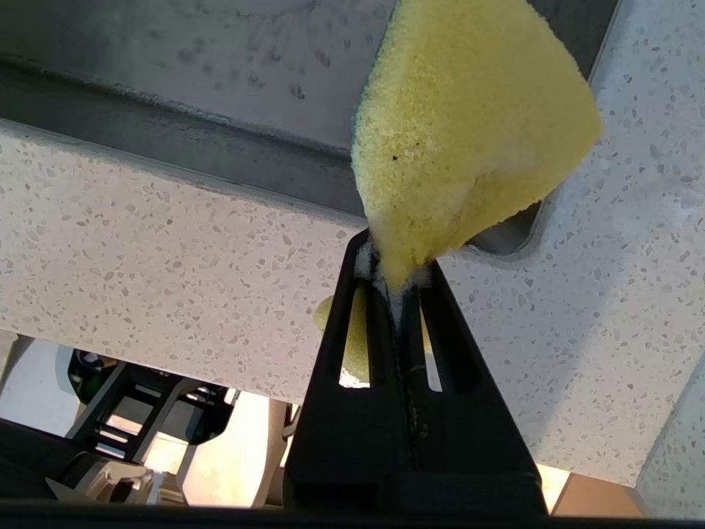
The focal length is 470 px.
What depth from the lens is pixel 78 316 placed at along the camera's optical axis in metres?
0.24

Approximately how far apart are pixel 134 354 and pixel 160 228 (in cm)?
7.1

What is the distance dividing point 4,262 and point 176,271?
0.287ft

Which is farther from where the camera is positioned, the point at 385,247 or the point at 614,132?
the point at 614,132

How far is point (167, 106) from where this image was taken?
0.40 m

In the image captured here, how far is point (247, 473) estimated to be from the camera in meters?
1.11

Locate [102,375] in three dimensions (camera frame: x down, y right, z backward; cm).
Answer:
(23.7, -53.4, -98.4)

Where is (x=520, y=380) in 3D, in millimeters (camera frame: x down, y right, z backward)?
(60, 87, -246)

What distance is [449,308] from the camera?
106mm

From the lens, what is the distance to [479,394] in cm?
8.5

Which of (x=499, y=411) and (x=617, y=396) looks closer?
(x=499, y=411)

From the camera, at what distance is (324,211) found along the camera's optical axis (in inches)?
8.89

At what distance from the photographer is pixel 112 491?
1.557 feet

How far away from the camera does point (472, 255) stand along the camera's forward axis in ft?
0.75

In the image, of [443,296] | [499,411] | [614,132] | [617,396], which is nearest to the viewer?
[499,411]

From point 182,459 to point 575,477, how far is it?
1060 mm

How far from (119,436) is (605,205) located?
894mm

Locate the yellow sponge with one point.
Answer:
(465, 139)
